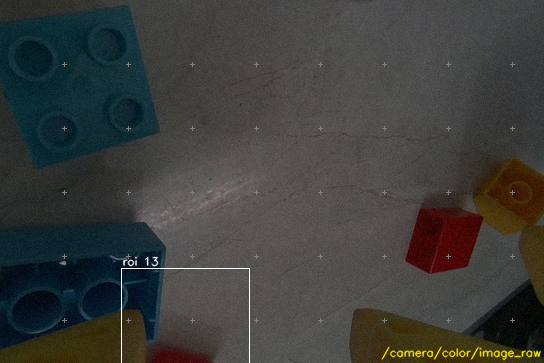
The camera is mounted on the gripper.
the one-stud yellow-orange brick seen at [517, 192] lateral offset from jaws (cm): right 16.7
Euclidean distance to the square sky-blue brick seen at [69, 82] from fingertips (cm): 7.2
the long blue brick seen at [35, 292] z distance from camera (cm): 10.0
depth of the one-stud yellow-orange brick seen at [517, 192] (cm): 23.1
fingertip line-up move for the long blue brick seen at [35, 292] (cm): left 5.6 / up 0.3
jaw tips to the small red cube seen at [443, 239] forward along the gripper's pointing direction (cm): 9.8
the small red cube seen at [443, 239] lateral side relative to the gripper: right
